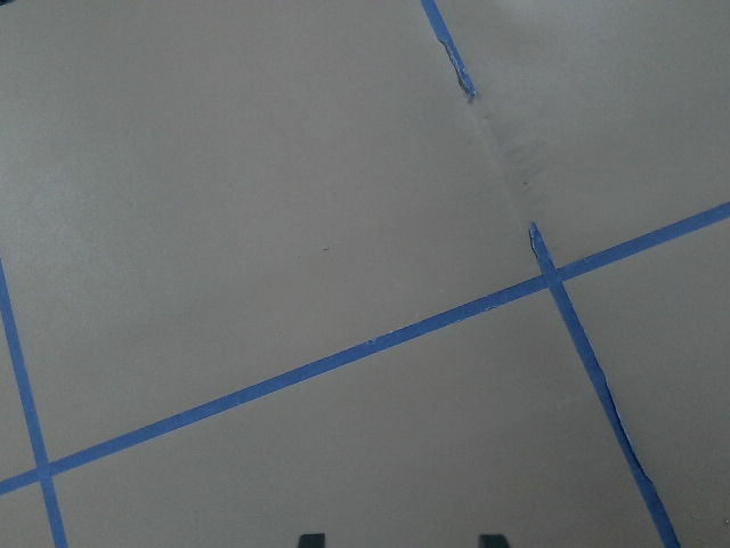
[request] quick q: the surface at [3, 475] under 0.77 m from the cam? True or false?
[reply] True.
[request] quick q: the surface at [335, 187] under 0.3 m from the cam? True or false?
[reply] False.
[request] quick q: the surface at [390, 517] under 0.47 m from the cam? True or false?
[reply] True.
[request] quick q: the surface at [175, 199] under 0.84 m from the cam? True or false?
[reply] True.
